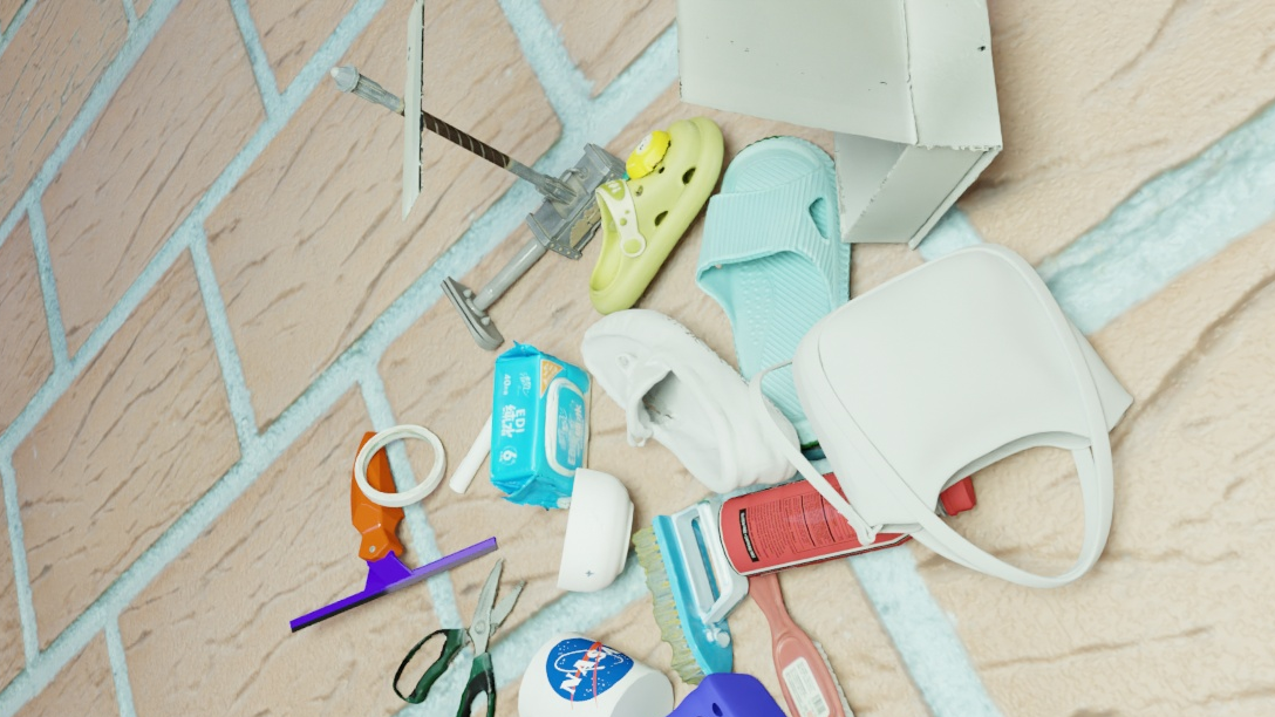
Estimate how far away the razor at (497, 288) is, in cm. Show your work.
Edge pixels: (444, 293), (546, 247)
Real size parallel to the image plane ≈ 11.1 cm
Size in the image = √((546 - 444)² + (293 - 247)²) = 112 px
Focal length ≈ 1080 px
Depth = focal length × real size / size in the image = 1080 × 11.1 / 112 = 107.0 cm
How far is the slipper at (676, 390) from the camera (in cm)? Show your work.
Edge pixels: (628, 309), (731, 491)
Real size parallel to the image plane ≈ 16.8 cm
Size in the image = √((731 - 628)² + (491 - 309)²) = 209 px
Depth = focal length × real size / size in the image = 1080 × 16.8 / 209 = 86.8 cm
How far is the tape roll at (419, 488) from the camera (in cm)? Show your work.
Edge pixels: (353, 465), (446, 465)
Real size parallel to the image plane ≈ 9.4 cm
Size in the image = 446 - 353 = 93 px
Depth = focal length × real size / size in the image = 1080 × 9.4 / 93 = 109.2 cm
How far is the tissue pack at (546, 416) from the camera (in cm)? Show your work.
Edge pixels: (539, 350), (530, 506)
Real size parallel to the image plane ≈ 13.9 cm
Size in the image = √((539 - 530)² + (506 - 350)²) = 156 px
Depth = focal length × real size / size in the image = 1080 × 13.9 / 156 = 96.2 cm
